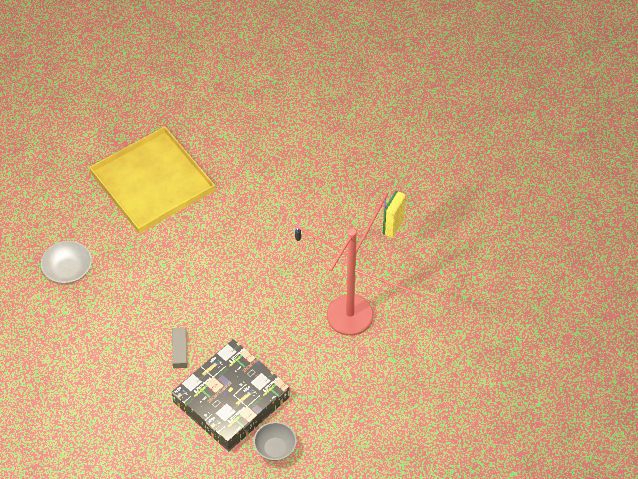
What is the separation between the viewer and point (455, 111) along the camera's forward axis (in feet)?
13.65

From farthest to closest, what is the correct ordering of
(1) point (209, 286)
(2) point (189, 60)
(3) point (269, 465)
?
1. (2) point (189, 60)
2. (1) point (209, 286)
3. (3) point (269, 465)

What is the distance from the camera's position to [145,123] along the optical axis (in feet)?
13.57

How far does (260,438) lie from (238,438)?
0.05 m

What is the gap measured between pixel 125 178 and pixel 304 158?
0.45 m

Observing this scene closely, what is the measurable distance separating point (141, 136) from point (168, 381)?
728 millimetres

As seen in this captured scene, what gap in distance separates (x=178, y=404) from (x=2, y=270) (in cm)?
58.1

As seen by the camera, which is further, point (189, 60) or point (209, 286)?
point (189, 60)

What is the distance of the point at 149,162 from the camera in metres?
4.06

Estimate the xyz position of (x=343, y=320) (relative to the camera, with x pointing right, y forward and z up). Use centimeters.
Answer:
(5.7, 377.9, -19.1)

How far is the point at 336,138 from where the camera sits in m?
4.11

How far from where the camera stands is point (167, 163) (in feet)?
13.32

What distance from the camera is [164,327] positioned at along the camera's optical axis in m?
3.79

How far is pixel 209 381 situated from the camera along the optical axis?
3.64m

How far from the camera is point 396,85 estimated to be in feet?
13.81

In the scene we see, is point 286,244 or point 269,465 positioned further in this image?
point 286,244

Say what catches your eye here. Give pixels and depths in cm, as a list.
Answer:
- sponge [394,214]: 372.0 cm
- block [179,347]: 372.5 cm

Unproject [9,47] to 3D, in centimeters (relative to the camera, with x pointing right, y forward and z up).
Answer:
(-82.4, 428.6, 51.1)
